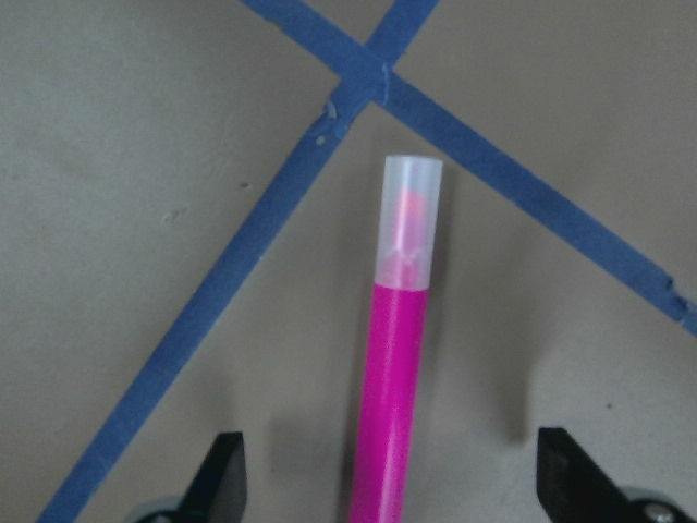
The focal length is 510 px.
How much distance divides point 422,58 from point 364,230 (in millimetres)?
51

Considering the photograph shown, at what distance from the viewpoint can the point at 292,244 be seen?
0.148m

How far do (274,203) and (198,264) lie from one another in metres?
0.029

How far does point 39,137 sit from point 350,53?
3.66 inches

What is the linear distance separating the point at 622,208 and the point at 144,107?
0.140 meters

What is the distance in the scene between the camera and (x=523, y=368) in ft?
0.494

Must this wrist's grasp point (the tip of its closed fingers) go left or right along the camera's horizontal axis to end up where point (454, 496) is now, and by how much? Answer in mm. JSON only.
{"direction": "right", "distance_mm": 20}

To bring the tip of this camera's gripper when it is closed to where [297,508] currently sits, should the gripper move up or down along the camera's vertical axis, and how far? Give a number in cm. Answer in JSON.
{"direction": "down", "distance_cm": 1.9}

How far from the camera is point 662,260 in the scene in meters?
0.146

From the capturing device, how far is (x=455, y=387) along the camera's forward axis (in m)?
0.152

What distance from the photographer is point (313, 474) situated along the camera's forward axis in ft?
0.512

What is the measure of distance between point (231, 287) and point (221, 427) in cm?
4.4

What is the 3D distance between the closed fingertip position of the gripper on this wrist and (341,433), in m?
0.017

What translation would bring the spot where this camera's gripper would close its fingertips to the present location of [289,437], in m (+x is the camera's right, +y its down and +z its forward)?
(-0.031, -0.004, -0.005)

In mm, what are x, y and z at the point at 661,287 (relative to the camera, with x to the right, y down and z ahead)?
(90, 7, 147)

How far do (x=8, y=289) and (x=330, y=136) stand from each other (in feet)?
0.352

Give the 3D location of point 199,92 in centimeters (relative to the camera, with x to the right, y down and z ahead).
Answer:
(-4.3, -4.8, 14.4)

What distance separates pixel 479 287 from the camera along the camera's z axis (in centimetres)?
14.8

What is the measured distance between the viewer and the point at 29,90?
0.145 m

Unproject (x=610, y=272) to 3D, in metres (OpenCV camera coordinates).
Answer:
(0.075, 0.003, 0.147)

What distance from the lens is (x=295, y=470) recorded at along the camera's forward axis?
0.512ft

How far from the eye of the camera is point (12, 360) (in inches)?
6.08
